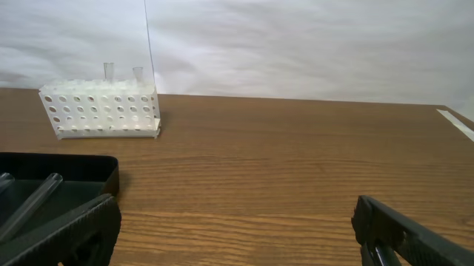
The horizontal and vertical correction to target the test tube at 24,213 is 25.4 cm to the left and 14.3 cm down.
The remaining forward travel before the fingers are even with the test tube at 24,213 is 12.9 cm.
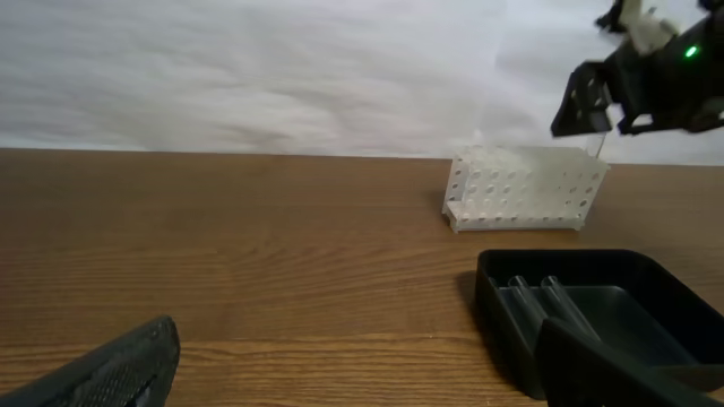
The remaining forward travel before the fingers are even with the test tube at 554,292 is 22.0 cm.
